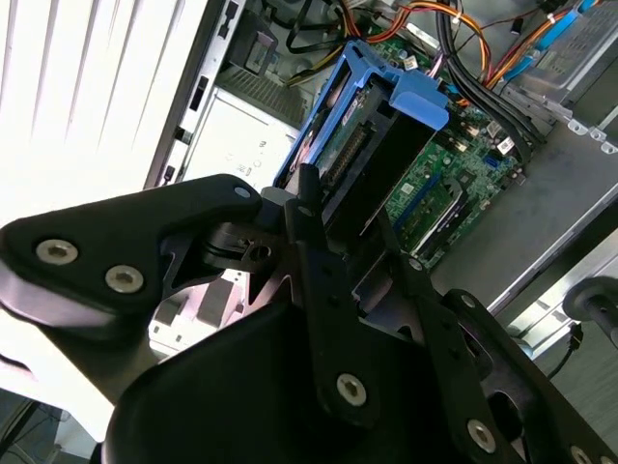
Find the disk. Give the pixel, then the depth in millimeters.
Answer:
(372, 160), 132 millimeters

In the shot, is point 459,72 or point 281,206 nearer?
point 281,206

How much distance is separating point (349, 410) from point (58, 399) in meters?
0.055

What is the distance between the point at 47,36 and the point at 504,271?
1.816 feet

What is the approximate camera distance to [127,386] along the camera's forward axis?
6.5 cm

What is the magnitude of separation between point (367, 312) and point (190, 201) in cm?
6.7

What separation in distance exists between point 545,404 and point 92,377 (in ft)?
0.319

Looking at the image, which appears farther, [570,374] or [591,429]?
[570,374]

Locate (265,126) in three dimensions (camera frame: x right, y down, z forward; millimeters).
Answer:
(-34, -81, 298)

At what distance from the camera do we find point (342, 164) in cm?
13.8

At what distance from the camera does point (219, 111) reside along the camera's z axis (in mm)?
294

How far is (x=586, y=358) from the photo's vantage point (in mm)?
1806

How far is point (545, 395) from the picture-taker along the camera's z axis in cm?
9.1

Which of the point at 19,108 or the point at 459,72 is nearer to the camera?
the point at 459,72

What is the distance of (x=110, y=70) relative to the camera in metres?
0.435

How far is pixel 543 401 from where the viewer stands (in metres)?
0.090

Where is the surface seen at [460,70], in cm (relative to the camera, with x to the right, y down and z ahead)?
(13.7, -14.4, 34.2)

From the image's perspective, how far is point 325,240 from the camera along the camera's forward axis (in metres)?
0.106
